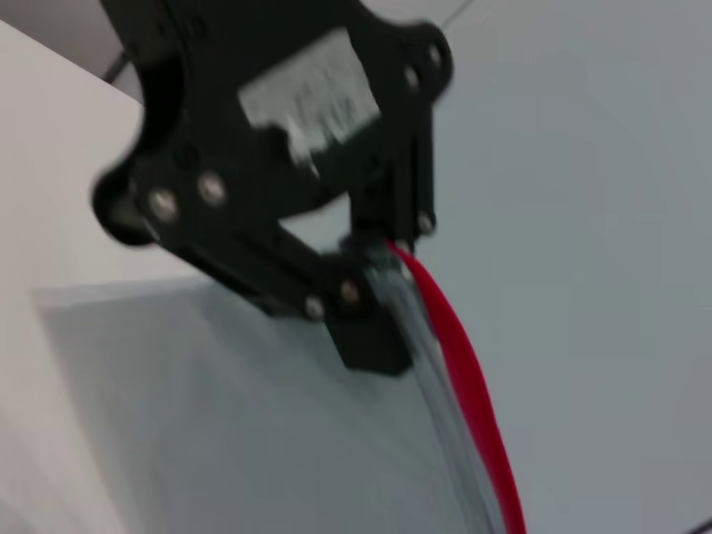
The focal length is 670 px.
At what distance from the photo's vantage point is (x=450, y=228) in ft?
1.527

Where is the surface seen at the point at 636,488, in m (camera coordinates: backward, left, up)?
(-0.339, -0.136, -0.110)

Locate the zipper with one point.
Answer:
[467,377]

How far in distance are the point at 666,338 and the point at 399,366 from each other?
0.791ft

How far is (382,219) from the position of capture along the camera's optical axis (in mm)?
165

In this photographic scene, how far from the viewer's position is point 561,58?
1.484 feet

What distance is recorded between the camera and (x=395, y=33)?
0.497ft

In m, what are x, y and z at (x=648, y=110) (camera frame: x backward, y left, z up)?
(-0.401, -0.167, 0.093)

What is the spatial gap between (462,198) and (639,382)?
0.173 metres

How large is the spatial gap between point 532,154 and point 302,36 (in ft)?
1.084

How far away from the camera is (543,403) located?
0.383 m

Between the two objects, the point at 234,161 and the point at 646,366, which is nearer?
the point at 234,161

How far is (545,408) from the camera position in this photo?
0.381 metres

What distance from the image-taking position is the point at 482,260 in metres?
0.440

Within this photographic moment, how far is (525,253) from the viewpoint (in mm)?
421

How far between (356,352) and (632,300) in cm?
25.1

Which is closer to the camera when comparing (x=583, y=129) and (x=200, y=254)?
(x=200, y=254)
